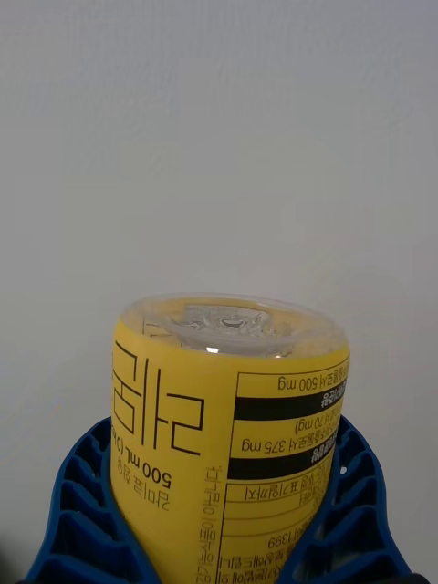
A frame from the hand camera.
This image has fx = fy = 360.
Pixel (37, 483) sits 24.8 cm from the camera.
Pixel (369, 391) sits 20.8 cm from the camera.
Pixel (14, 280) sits 22.2 cm from the camera.
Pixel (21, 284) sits 22.2 cm from the camera.
